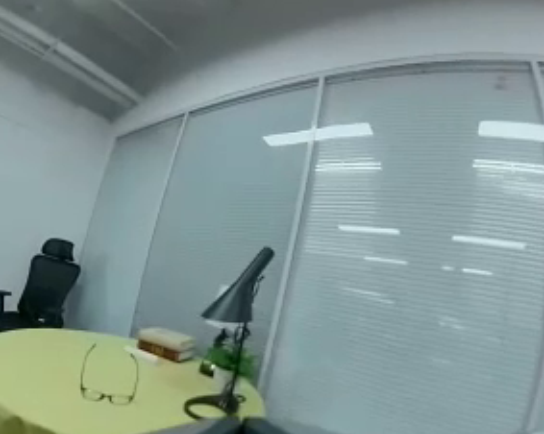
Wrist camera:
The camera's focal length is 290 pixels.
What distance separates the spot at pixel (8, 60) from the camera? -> 203.9 cm.
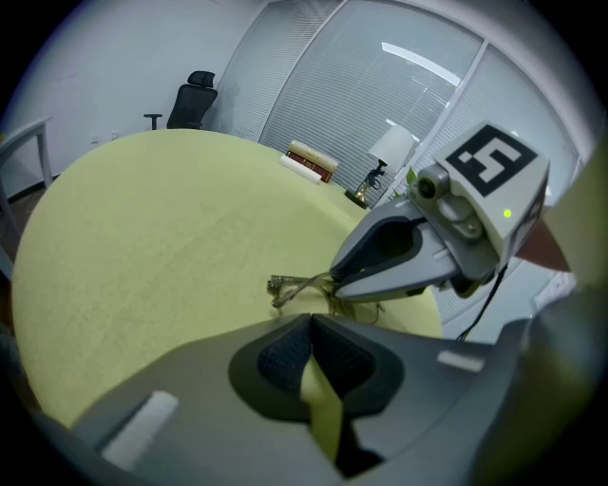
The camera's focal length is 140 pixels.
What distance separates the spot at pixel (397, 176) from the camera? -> 71.7 cm.
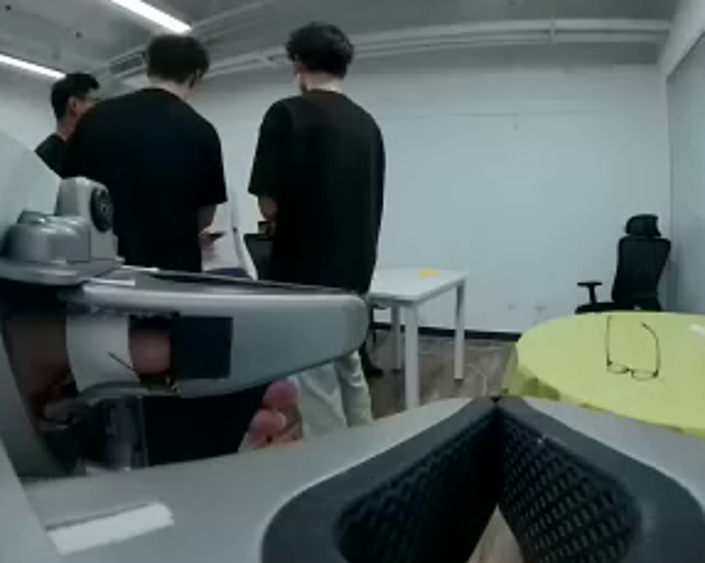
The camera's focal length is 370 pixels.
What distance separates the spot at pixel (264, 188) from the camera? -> 122.7 cm.
